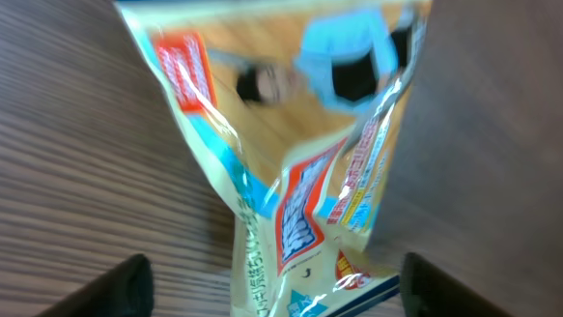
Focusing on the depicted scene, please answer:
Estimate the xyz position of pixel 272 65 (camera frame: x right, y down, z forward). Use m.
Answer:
(-0.003, -0.034, 0.114)

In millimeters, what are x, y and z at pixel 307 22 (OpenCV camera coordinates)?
(9, -49, 113)

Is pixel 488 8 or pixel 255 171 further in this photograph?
pixel 488 8

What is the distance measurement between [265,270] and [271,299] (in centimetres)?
3.0

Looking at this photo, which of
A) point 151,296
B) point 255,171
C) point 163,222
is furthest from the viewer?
point 163,222

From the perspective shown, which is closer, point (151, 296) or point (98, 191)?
point (151, 296)

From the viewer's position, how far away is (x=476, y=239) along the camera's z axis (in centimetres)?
30.1

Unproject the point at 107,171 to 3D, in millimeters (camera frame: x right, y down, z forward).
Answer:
(-87, 7, 155)

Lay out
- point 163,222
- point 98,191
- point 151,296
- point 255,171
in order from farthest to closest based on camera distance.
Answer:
1. point 163,222
2. point 98,191
3. point 255,171
4. point 151,296

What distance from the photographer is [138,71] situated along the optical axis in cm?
13.6

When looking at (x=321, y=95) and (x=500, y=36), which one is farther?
(x=500, y=36)

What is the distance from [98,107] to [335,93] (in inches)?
4.11

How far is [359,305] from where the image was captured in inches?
8.30

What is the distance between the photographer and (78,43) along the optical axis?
0.124 metres

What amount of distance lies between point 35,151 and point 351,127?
0.142 m

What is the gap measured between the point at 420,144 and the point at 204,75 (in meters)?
0.159

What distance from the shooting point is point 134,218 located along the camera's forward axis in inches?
6.86

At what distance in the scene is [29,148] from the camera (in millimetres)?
138

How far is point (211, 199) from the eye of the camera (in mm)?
183

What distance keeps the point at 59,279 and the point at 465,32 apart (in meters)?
0.274

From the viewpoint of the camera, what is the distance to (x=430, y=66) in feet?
0.590

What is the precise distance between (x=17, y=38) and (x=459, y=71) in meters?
0.218

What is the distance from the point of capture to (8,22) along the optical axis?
0.373ft
